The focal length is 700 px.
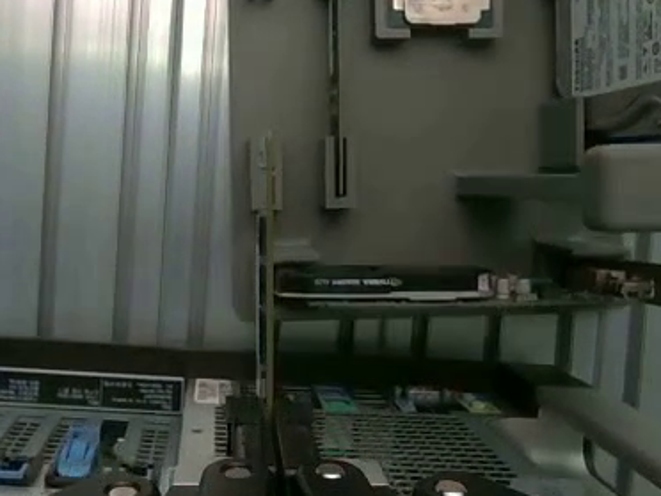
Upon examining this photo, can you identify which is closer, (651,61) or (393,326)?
(651,61)

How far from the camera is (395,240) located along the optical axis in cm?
36.9

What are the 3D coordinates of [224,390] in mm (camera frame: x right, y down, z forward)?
(-51, 68, 337)

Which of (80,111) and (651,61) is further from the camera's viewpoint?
(80,111)

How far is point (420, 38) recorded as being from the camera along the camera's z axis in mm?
362

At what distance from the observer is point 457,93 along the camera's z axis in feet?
1.209

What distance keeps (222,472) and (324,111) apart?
0.874ft

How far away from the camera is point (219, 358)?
355 millimetres

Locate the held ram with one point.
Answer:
[262,299]

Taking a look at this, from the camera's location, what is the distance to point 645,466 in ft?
0.854

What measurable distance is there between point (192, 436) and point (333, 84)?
18.1 cm

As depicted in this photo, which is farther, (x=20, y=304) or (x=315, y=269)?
(x=20, y=304)

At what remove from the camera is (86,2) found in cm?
34.3

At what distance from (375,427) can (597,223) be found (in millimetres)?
128

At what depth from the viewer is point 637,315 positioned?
1.350 ft

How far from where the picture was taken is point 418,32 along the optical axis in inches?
14.22

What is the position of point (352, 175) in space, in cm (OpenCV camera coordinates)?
(1.0, -3.6, 34.6)

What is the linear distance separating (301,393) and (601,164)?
0.585ft

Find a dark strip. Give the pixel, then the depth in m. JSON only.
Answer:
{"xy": [334, 61], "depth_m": 0.345}
